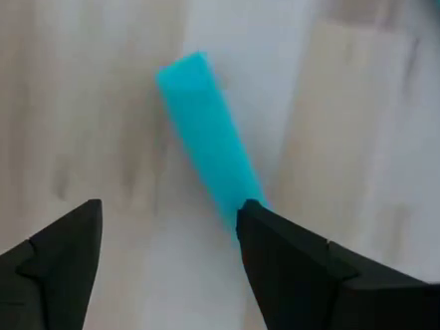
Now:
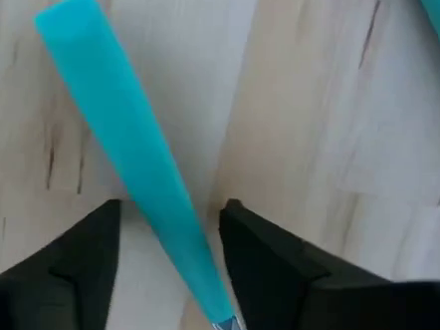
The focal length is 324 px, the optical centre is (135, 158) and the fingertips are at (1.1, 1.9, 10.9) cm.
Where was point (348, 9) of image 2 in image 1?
[389, 44]
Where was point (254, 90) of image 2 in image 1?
[306, 114]
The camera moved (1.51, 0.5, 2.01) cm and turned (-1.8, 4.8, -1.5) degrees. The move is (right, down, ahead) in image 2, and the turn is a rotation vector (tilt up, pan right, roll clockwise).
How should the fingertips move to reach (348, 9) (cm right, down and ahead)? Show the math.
In image 1: (389, 44)
Lens distortion: small
With the camera's turn undone = (389, 44) rotated by (1.8, -4.8, 1.5) degrees = (353, 46)
Parallax in y = 46 - 9 = 37 px
Pixels from centre = 46 - 158 = -112 px
Depth = (focal length * move down - pixels from centre * move ahead) / parallax = (324 * 0.5 - (-112) * 2.01) / 37 = (162 - (-225.12)) / 37 = 387.12 / 37 = 10.5 cm
Right of the camera = (x - centre x) * depth / focal length = (348 - 135) * 10.5 / 324 = 6.9 cm
Down from the camera = (y - centre y) * depth / focal length = (9 - 158) * 10.5 / 324 = -4.8 cm
From the fingertips = (right, down, depth) - fingertips = (6.9, -4.8, 10.5) - (1.1, 1.9, 10.9) = (5.8, -6.7, -0.4) cm
Between the fingers? no
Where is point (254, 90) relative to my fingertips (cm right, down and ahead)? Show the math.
In image 1: (306, 114)
Lens distortion: small
With the camera's turn undone = (306, 114) rotated by (1.8, -4.8, 1.5) degrees = (275, 110)
Parallax in x = 275 - 254 = 21 px
Pixels from centre = 275 - 135 = 140 px
Depth = (focal length * move right - pixels from centre * move ahead) / parallax = (324 * 1.51 - 140 * 2.01) / 21 = (489.24 - 281.4) / 21 = 207.84 / 21 = 9.9 cm
Right of the camera = (x - centre x) * depth / focal length = (254 - 135) * 9.9 / 324 = 3.6 cm
Down from the camera = (y - centre y) * depth / focal length = (90 - 158) * 9.9 / 324 = -2.1 cm
From the fingertips = (right, down, depth) - fingertips = (3.6, -2.1, 9.9) - (1.1, 1.9, 10.9) = (2.5, -4.0, -1.0) cm
Between the fingers? no
